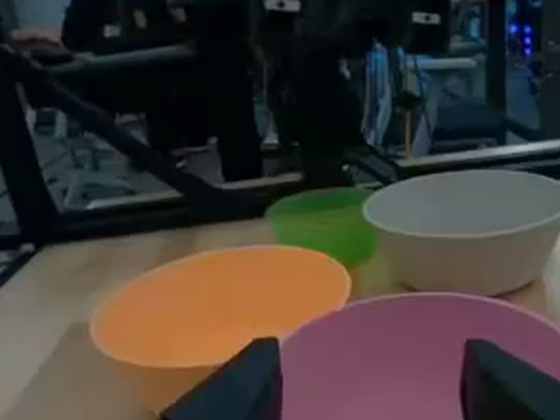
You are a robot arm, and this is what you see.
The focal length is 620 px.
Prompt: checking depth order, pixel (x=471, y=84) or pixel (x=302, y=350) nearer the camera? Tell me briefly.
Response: Pixel (x=302, y=350) is closer.

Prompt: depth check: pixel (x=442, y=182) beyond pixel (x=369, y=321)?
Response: Yes

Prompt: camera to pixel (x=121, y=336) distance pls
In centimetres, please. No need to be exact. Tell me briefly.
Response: 39 cm, roughly.

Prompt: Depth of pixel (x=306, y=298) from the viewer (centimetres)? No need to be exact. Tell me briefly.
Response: That's 44 cm.

